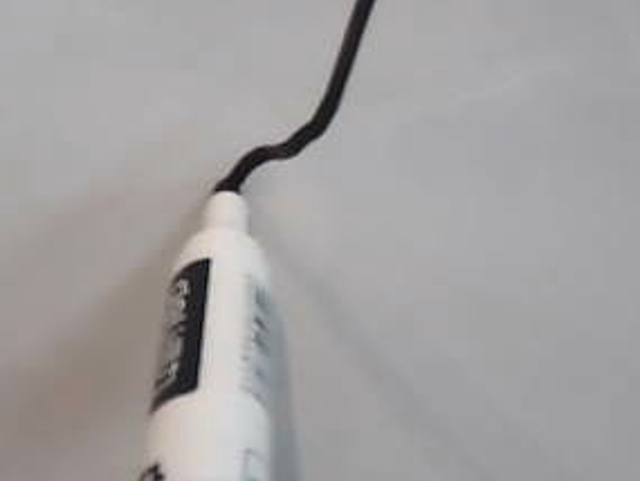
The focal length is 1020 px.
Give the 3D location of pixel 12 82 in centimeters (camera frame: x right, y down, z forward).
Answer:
(-5.7, -2.9, 18.7)

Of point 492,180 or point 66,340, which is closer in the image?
point 492,180

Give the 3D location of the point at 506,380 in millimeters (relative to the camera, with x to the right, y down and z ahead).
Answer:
(31, 23, 172)

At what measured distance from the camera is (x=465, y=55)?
0.149m

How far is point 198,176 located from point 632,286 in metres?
0.074

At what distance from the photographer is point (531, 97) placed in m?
0.149

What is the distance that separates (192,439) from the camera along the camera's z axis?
113mm

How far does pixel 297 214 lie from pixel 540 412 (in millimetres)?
52

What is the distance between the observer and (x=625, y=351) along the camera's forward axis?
0.528 ft

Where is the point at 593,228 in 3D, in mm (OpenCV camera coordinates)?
(41, -2, 154)

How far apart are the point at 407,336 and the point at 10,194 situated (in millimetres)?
84

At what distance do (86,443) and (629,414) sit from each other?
117 mm

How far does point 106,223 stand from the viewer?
0.193 meters

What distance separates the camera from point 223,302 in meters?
0.135

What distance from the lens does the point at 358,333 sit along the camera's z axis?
180mm

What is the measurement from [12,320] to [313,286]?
0.075m

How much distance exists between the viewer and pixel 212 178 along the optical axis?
0.582ft

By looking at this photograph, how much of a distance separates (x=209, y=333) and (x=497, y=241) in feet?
0.177

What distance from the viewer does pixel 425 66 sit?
15.2cm

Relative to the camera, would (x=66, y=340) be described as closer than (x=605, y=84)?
No
